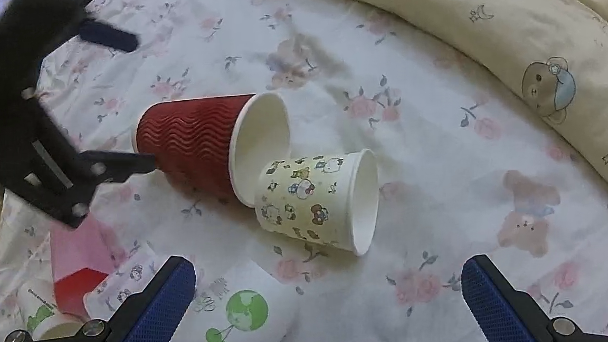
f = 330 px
Going by the image alone, is the pink box located at (76, 264) on the right or the left of the cartoon-print cup located at (317, 197)?
Answer: left
From this view, does the cartoon-print cup located at (317, 197) appear narrower than 100 mm? Answer yes or no.
Answer: yes
In the image, should the cartoon-print cup located at (317, 197) move up or down to reach the red ribbed cup located at (198, 144)?
Answer: up
In terms of the image's left and right, which way does the pink box located at (76, 264) go to reach the red ribbed cup located at (198, 144)?
Answer: right
Which way in the image, up or down, should the robot move the pink box located at (76, 264) to put it at the cartoon-print cup located at (317, 197)?
Answer: up
